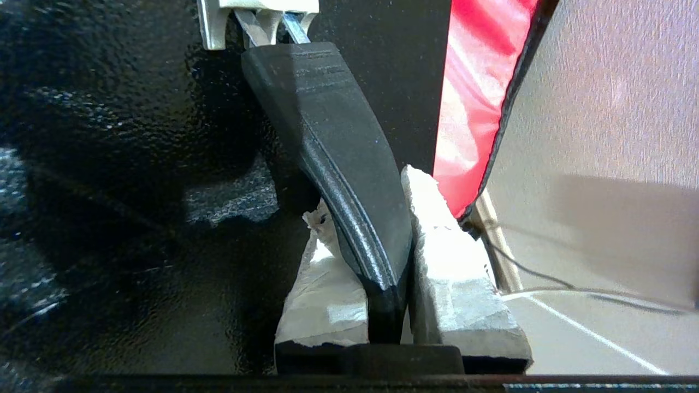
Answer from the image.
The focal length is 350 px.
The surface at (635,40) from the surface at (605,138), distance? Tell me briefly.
About 92 mm.

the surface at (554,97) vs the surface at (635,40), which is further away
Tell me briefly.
It's the surface at (554,97).

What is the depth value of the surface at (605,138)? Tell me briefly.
That's 298 mm.

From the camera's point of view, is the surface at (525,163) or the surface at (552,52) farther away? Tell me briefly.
That's the surface at (525,163).

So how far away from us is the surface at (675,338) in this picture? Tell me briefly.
442 mm or so.

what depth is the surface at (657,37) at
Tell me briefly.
Depth: 221 mm.

